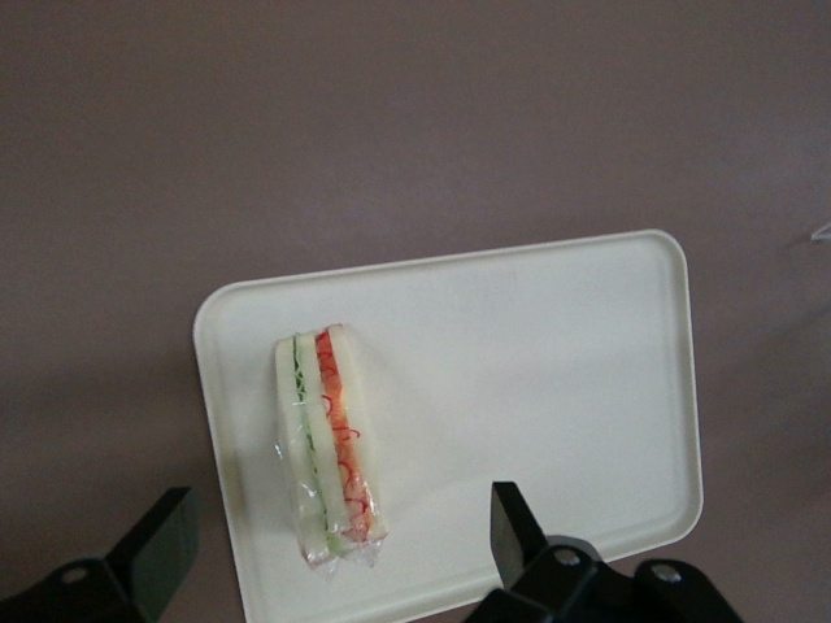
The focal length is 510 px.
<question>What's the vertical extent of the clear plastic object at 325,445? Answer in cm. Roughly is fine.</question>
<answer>10</answer>
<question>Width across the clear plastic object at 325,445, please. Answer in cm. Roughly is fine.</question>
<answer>5</answer>
